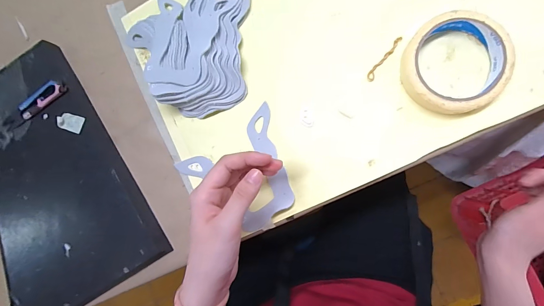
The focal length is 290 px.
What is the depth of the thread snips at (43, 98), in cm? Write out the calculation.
Endpoints: (20, 114), (62, 82)
Actual span ≈ 6.3 cm
Span in pixels = √((62 − 20)² + (114 − 82)²) = 53 px
Distance = focal length × actual span ÷ span in pixels = 290 × 6.3 ÷ 53 = 34.5 cm
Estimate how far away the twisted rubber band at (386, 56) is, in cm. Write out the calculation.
Endpoints: (400, 36), (368, 81)
Actual span ≈ 6.0 cm
Span in pixels = √((400 − 368)² + (81 − 36)²) = 55 px
Distance = focal length × actual span ÷ span in pixels = 290 × 6.0 ÷ 55 = 31.6 cm
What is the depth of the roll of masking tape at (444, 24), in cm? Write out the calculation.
Endpoints: (400, 62), (515, 62)
Actual span ≈ 11.6 cm
Span in pixels = 515 − 400 = 115 px
Distance = focal length × actual span ÷ span in pixels = 290 × 11.6 ÷ 115 = 29.3 cm
